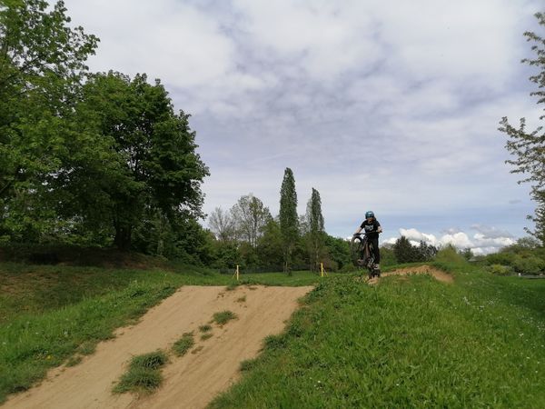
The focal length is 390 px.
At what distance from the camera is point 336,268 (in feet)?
235

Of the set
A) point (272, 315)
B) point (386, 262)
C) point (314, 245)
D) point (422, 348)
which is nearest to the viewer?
point (422, 348)

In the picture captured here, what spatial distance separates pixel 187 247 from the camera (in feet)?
178

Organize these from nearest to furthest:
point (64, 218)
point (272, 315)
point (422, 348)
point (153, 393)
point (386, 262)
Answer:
point (422, 348) < point (153, 393) < point (272, 315) < point (64, 218) < point (386, 262)

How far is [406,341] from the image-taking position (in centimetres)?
599

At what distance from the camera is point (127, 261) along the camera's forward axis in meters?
22.8

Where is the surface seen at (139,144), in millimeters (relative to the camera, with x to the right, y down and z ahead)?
(-8089, -3672, 23859)

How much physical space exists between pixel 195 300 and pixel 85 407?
14.9 feet

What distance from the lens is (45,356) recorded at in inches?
341

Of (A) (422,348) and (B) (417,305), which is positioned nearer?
(A) (422,348)

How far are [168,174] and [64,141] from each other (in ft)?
28.8

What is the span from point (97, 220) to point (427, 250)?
6900 cm

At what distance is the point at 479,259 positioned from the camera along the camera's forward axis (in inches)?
2938

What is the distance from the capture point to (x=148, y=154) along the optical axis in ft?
78.2

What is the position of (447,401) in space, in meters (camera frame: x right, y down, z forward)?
(2.04, 2.30, 4.58)

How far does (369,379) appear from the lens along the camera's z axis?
16.9 ft

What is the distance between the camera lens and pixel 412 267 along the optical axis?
20.9 metres

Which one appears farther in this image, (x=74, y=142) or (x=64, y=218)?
(x=64, y=218)

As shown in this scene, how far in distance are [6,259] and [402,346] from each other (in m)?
20.0

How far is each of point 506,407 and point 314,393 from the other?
2312 mm

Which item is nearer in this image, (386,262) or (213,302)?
(213,302)

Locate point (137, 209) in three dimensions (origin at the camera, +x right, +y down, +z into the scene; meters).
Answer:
(-8.04, 0.30, 23.39)

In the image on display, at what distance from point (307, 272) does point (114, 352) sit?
56.3 metres
